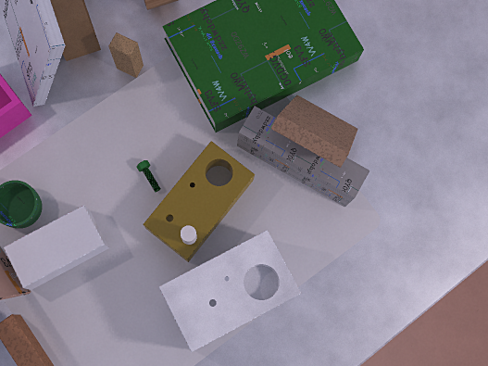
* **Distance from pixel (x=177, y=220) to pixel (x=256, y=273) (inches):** 4.0
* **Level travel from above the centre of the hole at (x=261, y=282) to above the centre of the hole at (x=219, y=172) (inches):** 4.9
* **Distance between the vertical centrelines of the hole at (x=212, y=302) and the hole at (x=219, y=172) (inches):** 5.4
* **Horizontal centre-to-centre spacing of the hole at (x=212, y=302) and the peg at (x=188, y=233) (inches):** 2.9
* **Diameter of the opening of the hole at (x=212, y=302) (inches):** 0.3
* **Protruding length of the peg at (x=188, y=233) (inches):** 1.1
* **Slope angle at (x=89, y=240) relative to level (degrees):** 0
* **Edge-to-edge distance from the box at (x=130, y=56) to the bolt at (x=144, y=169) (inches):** 3.9
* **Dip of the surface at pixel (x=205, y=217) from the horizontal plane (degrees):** 0
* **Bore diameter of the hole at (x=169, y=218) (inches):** 0.3
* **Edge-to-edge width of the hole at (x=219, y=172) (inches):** 1.2
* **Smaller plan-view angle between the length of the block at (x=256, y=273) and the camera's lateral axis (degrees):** 28
